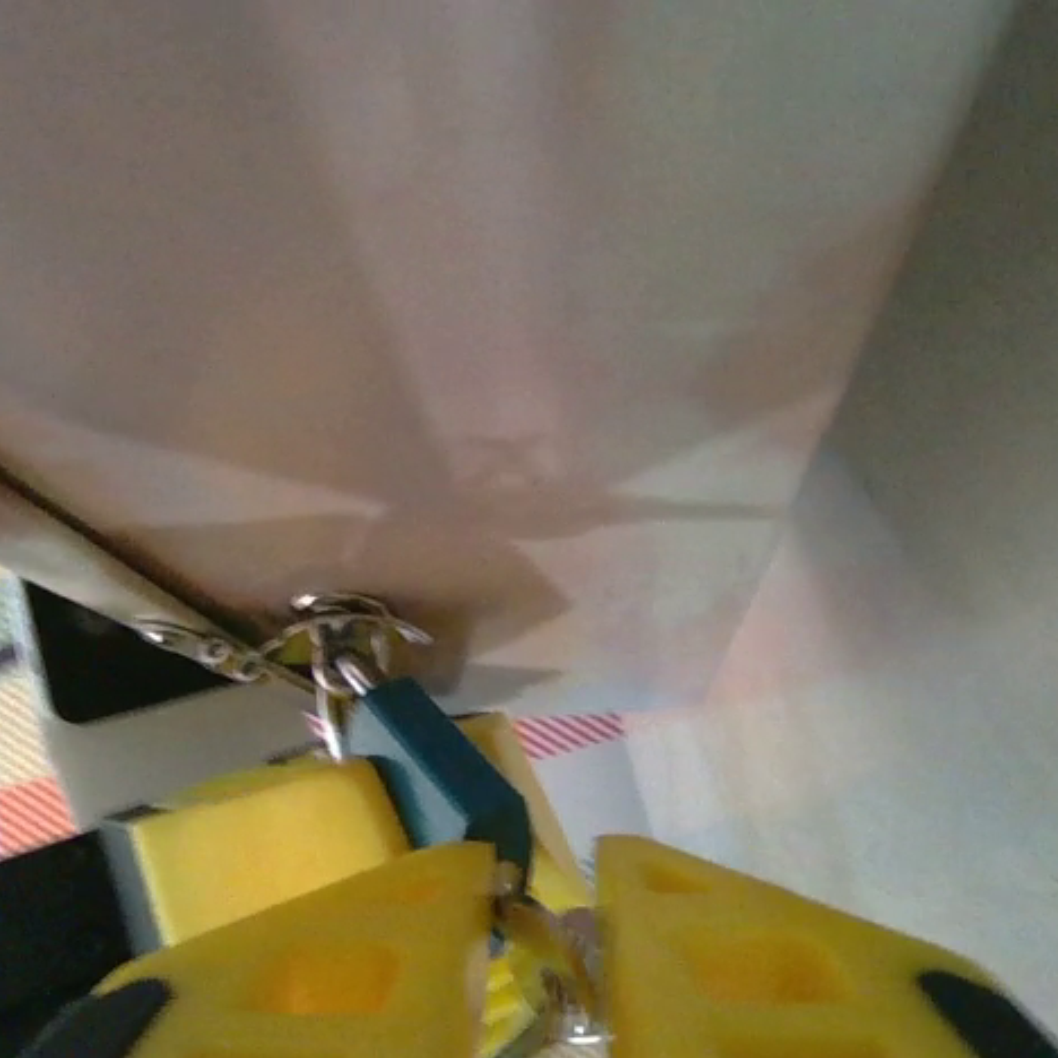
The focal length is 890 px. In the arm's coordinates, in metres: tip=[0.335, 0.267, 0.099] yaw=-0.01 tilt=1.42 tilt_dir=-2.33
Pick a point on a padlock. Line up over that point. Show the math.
Padlock: pixel (437, 765)
Spot straight below the gripper: (534, 880)
Offset right in the picture ~ -0.014 m
Offset up in the picture ~ 0.000 m
Picture right, in the arm's axes = (cos(yaw), sin(yaw)) = (cos(-0.01), sin(-0.01)) = (1.000, -0.010)
Picture up, in the arm's axes = (-sin(yaw), cos(yaw)) = (0.010, 1.000)
Move = offset right * picture right + offset up * picture up = -0.014 * (1.000, -0.010) + 0.000 * (0.010, 1.000) = (-0.014, 0.000) m
New position = tip + move = (0.335, 0.267) + (-0.014, 0.000) = (0.321, 0.267) m
Distance to move = sqrt((-0.014)**2 + 0.000**2) = 0.014 m
Lined up before the move (within 0.02 m)? 0.014 < 0.02, so yes
